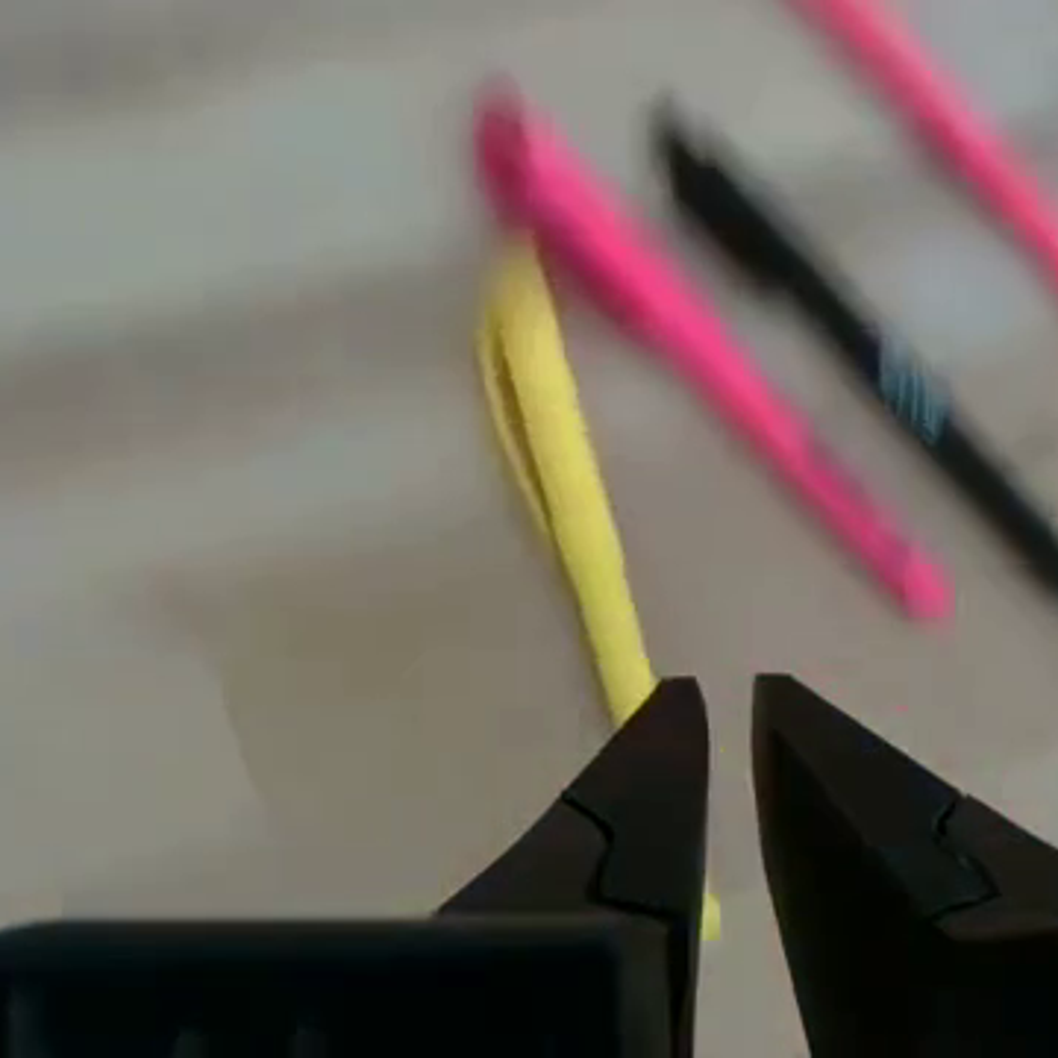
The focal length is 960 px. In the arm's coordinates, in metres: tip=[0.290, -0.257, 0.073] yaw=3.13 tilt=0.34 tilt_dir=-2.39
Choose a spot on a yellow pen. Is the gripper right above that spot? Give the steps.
Yellow pen: at (553, 483)
Where the gripper would land: (582, 591)
Error right in the picture ~ -0.005 m
Error up in the picture ~ 0.022 m
Picture right, in the arm's axes = (cos(yaw), sin(yaw)) = (cos(3.13), sin(3.13)) = (-1.000, 0.012)
Picture up, in the arm's axes = (-sin(yaw), cos(yaw)) = (-0.012, -1.000)
Move = error right * picture right + error up * picture up = -0.005 * (-1.000, 0.012) + 0.022 * (-0.012, -1.000) = (0.005, -0.022) m
Goal = tip + move = (0.290, -0.257) + (0.005, -0.022) = (0.295, -0.279) m
Distance to move = sqrt(0.005**2 + (-0.022)**2) = 0.023 m
Lined up (within 0.02 m)? 0.023 >= 0.02, so no
